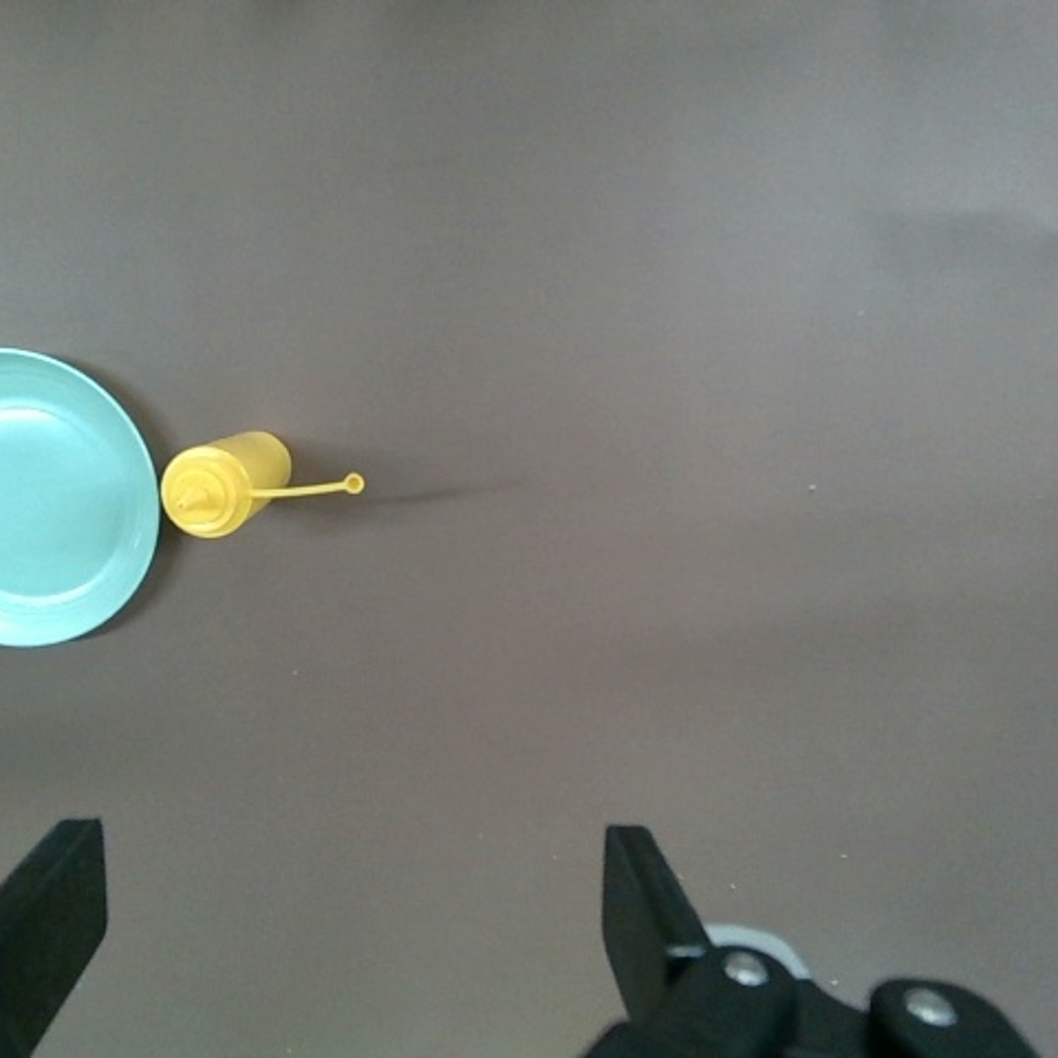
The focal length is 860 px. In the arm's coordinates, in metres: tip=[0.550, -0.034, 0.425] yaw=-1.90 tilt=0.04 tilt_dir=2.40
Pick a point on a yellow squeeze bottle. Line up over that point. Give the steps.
Yellow squeeze bottle: pixel (219, 483)
Going straight down, the gripper lands at: (406, 523)
Offset right in the picture ≈ -0.091 m
Offset up in the picture ≈ 0.043 m
Picture right, in the arm's axes = (cos(yaw), sin(yaw)) = (cos(-1.90), sin(-1.90)) = (-0.323, -0.946)
Picture up, in the arm's axes = (-sin(yaw), cos(yaw)) = (0.946, -0.323)
Move = offset right × picture right + offset up × picture up = -0.091 × (-0.323, -0.946) + 0.043 × (0.946, -0.323) = (0.070, 0.072) m
New position = tip + move = (0.550, -0.034) + (0.070, 0.072) = (0.620, 0.038) m
Length of the move = √(0.070² + 0.072²) = 0.100 m
Lined up already (within 0.02 m)? 0.100 ≥ 0.02, so no
